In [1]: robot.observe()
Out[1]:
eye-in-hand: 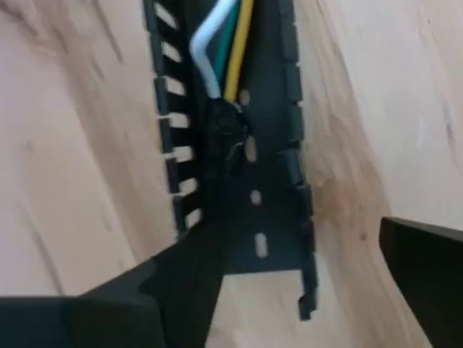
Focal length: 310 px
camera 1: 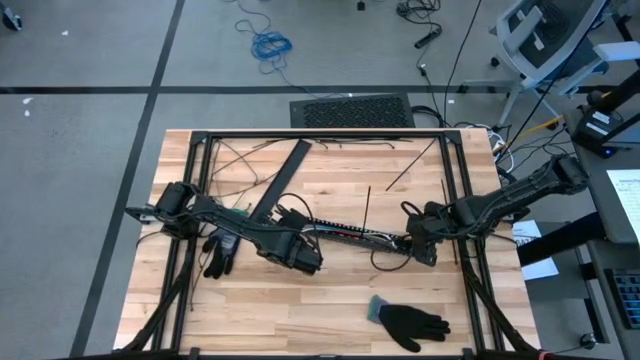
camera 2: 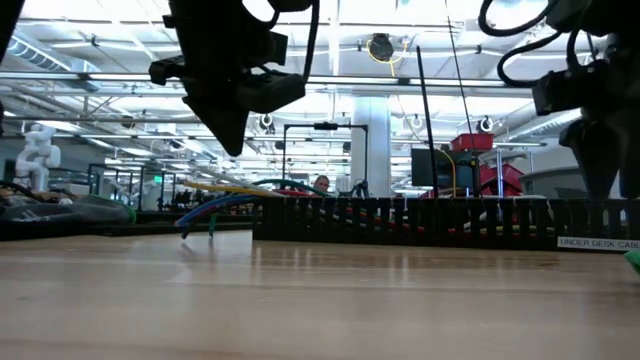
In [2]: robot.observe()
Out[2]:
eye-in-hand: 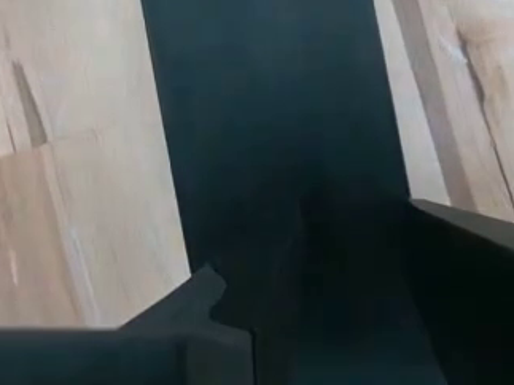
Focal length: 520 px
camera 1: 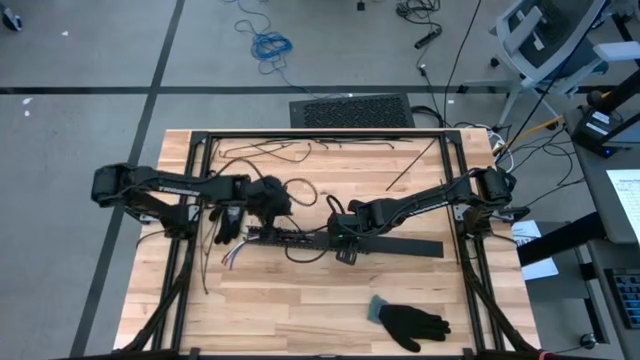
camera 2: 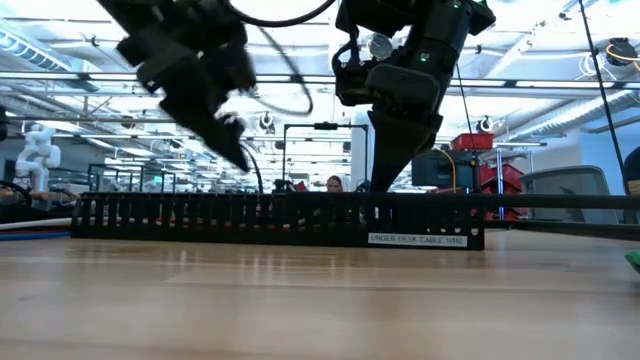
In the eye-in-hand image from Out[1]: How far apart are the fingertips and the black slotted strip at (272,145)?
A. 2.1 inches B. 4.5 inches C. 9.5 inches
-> A
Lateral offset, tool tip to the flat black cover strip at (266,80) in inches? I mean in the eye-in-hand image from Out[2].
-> Left by 0.7 inches.
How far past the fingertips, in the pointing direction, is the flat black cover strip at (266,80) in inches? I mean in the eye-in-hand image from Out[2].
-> 0.4 inches.
